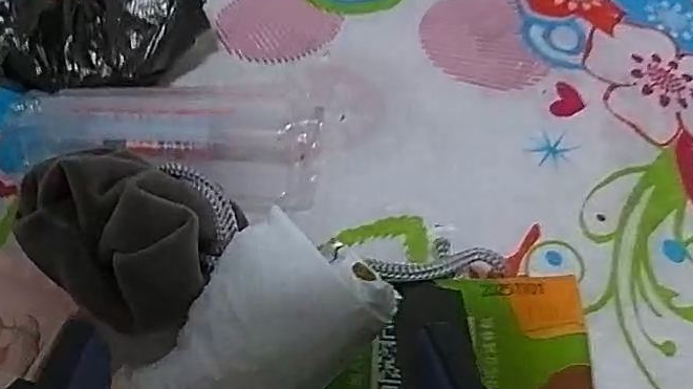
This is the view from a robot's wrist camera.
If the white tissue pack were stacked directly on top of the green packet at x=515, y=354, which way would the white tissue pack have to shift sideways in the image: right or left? right
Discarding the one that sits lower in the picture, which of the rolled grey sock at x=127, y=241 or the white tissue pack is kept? the rolled grey sock
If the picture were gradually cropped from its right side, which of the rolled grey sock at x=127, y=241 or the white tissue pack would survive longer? the rolled grey sock
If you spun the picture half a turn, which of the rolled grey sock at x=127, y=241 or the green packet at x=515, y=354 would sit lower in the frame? the rolled grey sock
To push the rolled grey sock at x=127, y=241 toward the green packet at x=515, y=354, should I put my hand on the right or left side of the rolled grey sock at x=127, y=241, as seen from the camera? left
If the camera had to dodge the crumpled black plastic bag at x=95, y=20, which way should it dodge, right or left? right
